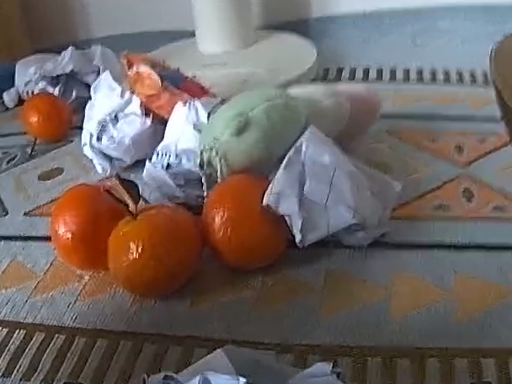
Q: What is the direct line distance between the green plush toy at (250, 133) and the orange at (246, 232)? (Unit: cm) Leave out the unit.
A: 4.0
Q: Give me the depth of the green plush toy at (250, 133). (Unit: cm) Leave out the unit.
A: 20.6
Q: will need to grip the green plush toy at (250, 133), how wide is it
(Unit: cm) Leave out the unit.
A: 4.5
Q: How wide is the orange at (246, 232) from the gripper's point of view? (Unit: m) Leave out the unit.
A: 0.028
